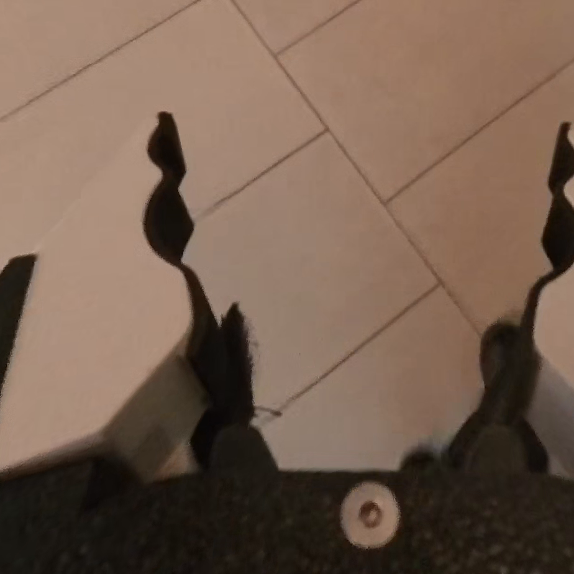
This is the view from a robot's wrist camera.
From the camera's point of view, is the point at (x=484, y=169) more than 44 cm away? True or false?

true

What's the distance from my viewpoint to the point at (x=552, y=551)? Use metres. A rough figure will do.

0.05 m

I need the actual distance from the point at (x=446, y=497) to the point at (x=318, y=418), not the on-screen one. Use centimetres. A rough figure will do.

78 cm

